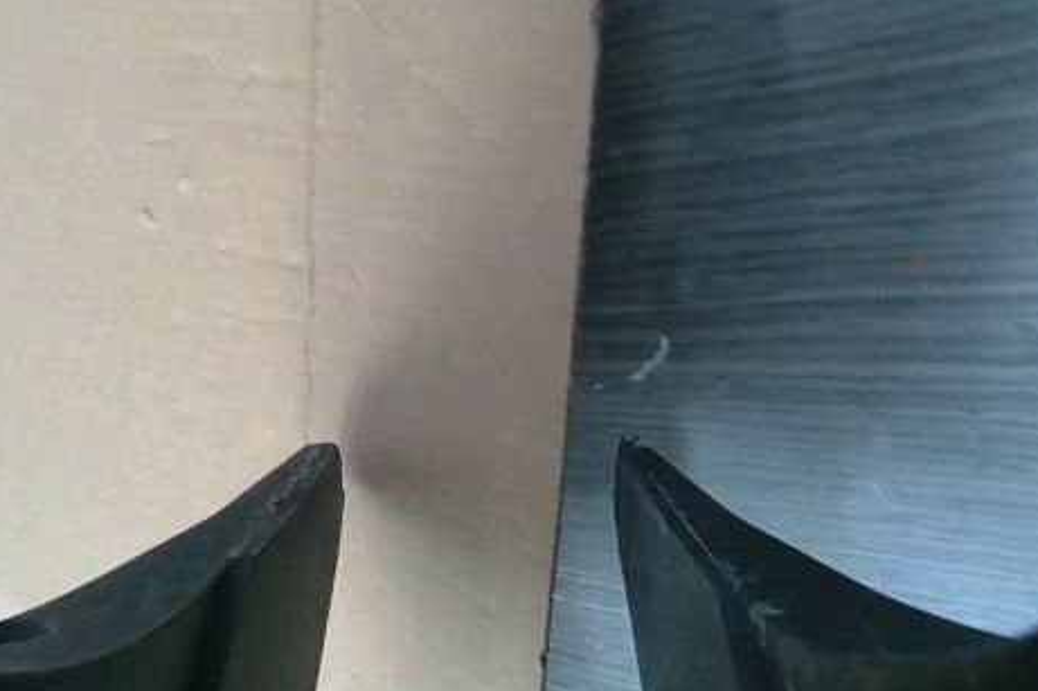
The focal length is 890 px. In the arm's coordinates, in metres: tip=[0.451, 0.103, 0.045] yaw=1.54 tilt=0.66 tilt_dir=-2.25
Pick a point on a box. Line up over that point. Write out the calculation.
Box: at (183, 158)
Spot straight below the gripper: (470, 455)
Gap right in the image ≈ -0.074 m
Gap up in the image ≈ 0.037 m
Image right, in the arm's axes = (cos(yaw), sin(yaw)) = (cos(1.54), sin(1.54)) = (0.031, 1.000)
Image up, in the arm's axes = (-sin(yaw), cos(yaw)) = (-1.000, 0.031)
Move = gap right × image right + gap up × image up = -0.074 × (0.031, 1.000) + 0.037 × (-1.000, 0.031) = (-0.039, -0.073) m
Goal = tip + move = (0.451, 0.103) + (-0.039, -0.073) = (0.412, 0.030) m
Length of the move = √((-0.039)² + (-0.073)²) = 0.083 m
Already lined up (within 0.02 m)? 0.083 ≥ 0.02, so no
